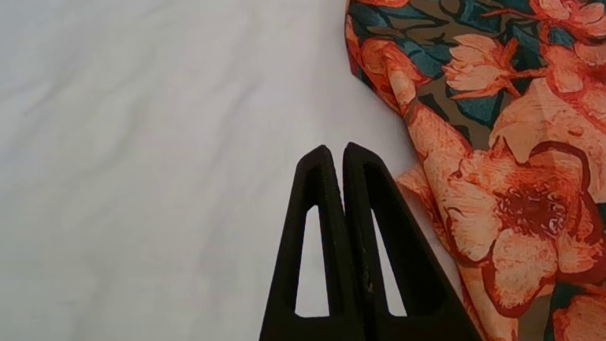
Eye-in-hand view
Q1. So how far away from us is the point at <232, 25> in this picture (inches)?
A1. 14.5 inches.

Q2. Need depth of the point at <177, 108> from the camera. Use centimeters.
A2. 33.2 centimeters.

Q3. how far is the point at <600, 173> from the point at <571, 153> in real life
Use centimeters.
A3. 1.9 centimeters.

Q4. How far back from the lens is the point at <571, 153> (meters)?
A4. 0.289 meters.

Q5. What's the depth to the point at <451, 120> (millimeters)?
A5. 309 millimeters.

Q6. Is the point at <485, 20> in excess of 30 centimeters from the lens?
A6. Yes.

